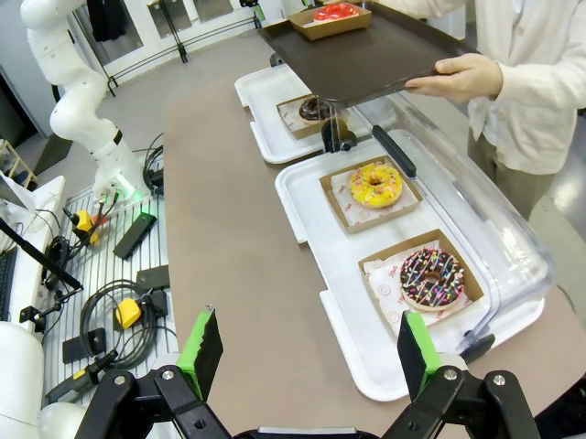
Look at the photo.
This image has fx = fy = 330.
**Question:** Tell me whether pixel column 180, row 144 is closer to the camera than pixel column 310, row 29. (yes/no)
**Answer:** no

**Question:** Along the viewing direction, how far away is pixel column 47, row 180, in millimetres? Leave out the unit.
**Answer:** 2763

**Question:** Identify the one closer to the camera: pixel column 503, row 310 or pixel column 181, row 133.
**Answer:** pixel column 503, row 310

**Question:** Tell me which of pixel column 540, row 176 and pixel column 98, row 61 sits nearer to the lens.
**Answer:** pixel column 540, row 176

